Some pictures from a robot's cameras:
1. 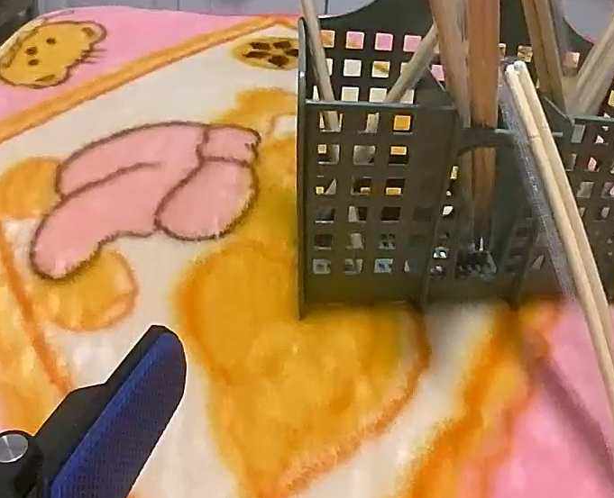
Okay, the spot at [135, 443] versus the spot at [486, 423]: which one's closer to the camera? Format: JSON {"estimate": "spot at [135, 443]"}
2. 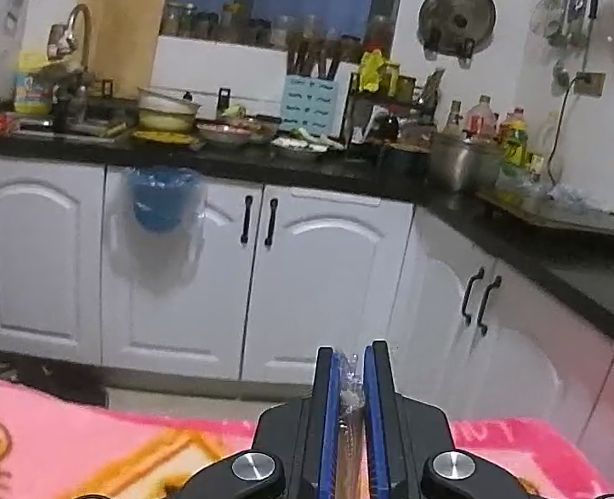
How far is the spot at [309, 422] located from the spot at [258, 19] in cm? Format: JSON {"estimate_cm": 191.8}
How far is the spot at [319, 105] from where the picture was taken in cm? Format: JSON {"estimate_cm": 178.8}
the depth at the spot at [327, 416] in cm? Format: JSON {"estimate_cm": 9.1}
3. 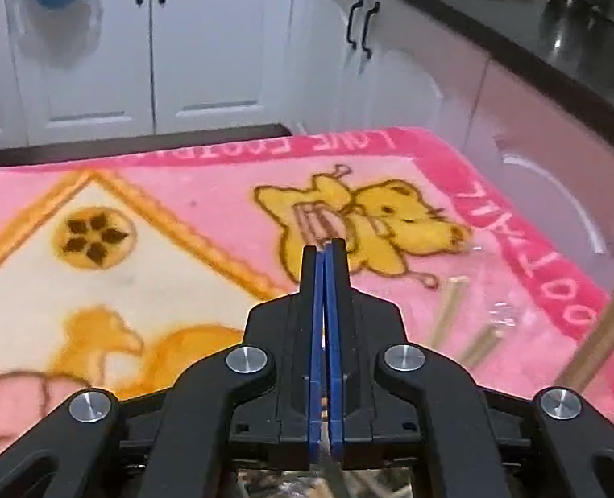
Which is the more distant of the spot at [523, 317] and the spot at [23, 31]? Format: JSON {"estimate": "spot at [23, 31]"}
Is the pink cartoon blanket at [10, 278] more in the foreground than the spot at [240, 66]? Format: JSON {"estimate": true}
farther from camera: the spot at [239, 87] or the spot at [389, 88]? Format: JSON {"estimate": "spot at [239, 87]"}
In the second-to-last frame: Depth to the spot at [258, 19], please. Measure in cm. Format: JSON {"estimate_cm": 178.9}
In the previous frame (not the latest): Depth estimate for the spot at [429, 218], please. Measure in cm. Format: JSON {"estimate_cm": 131.1}
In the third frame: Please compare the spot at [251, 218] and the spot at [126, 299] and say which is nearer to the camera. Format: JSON {"estimate": "spot at [126, 299]"}
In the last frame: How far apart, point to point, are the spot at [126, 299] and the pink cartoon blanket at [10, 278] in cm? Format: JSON {"estimate_cm": 12.2}
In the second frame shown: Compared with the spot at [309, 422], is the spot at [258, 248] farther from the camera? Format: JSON {"estimate": true}
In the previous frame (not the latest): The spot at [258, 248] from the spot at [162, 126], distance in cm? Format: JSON {"estimate_cm": 49.3}
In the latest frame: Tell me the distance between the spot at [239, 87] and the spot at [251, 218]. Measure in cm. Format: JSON {"estimate_cm": 103.2}
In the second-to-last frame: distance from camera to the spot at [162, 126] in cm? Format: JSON {"estimate_cm": 150.2}
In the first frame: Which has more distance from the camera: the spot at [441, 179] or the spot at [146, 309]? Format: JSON {"estimate": "spot at [146, 309]"}
